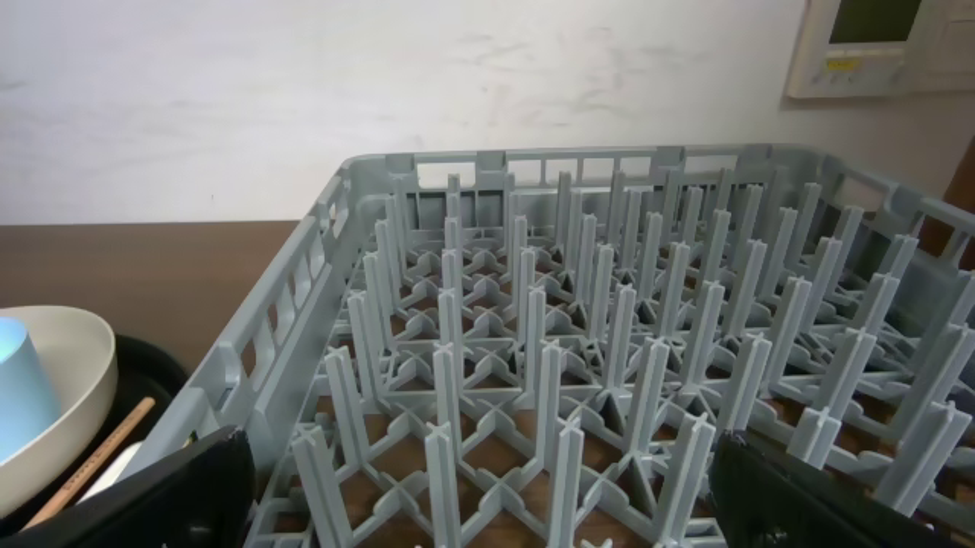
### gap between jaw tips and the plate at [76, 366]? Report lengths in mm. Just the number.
358

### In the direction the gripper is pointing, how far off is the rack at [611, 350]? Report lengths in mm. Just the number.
194

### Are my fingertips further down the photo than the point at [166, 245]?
yes

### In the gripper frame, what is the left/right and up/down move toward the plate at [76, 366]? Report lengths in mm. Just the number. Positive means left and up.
(273, -121)

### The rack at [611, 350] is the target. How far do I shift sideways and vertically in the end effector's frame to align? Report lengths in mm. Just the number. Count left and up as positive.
(-80, -104)

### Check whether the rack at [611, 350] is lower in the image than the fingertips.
no

